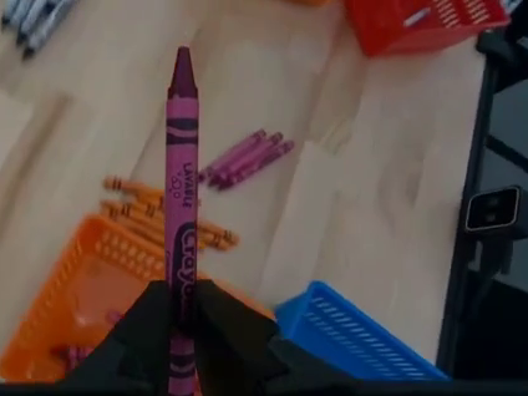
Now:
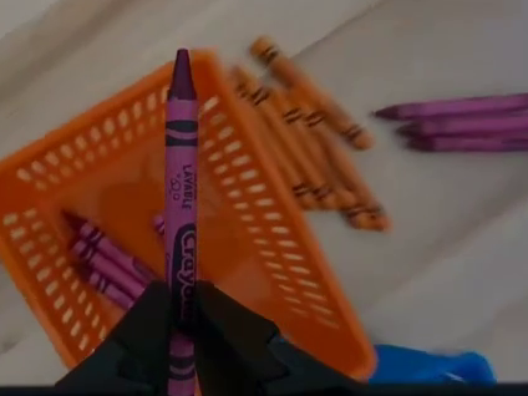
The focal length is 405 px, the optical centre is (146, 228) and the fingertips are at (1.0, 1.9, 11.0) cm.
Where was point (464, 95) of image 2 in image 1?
[229, 147]
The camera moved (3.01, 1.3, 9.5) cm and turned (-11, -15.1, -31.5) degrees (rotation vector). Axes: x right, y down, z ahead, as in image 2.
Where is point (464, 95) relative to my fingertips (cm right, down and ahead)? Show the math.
Same point in image 1: (229, 147)
Lens distortion: small
With the camera's turn undone = (229, 147) rotated by (11, 15.1, 31.5) degrees = (411, 150)
Disparity in y = 150 - 95 = 55 px
Pixels from centre = 150 - 228 = -78 px
Depth = (focal length * move down - pixels from centre * move ahead) / disparity = (405 * 1.3 - (-78) * 9.5) / 55 = (526.5 - (-741)) / 55 = 1267.5 / 55 = 23.0 cm
Right of the camera ≈ 18.3 cm
Down from the camera ≈ -7.7 cm
From the fingertips = (right, down, depth) - fingertips = (18.3, -7.7, 23.0) - (1.0, 1.9, 11.0) = (17.3, -9.6, 12.0) cm
If I closed now, would that point be between the fingertips? no
